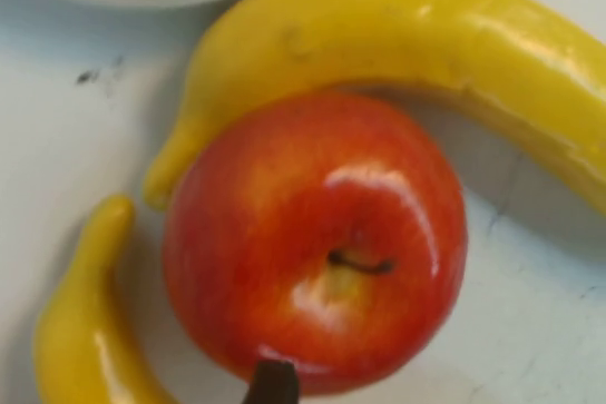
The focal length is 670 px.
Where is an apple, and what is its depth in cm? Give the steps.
Location: (314, 239)
Opposite edges: (208, 353), (427, 135)
Size in pixels = sqrt((427 - 208)**2 + (353 - 135)**2) = 309 px
Physical size ~ 7.5 cm
Depth = focal length * physical size / size in pixels = 670 * 7.5 / 309 = 16.3 cm
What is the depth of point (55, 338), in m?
0.202
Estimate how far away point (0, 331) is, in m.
0.232
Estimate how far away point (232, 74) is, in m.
0.187
